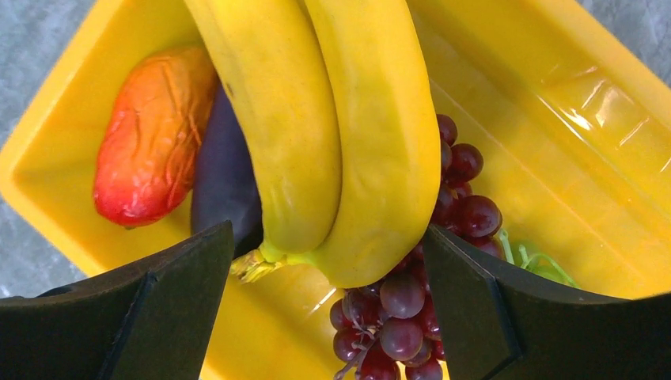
the point at (419, 119) z-depth: 111 mm
nearest to cam (the point at (617, 311)|the point at (434, 78)): the point at (617, 311)
the point at (580, 162) distance from lens: 195 mm
the point at (613, 173) depth: 190 mm
the point at (28, 196) depth: 179 mm
the point at (419, 119) to the point at (28, 196) dist: 204 mm
the point at (214, 362) camera distance: 179 mm
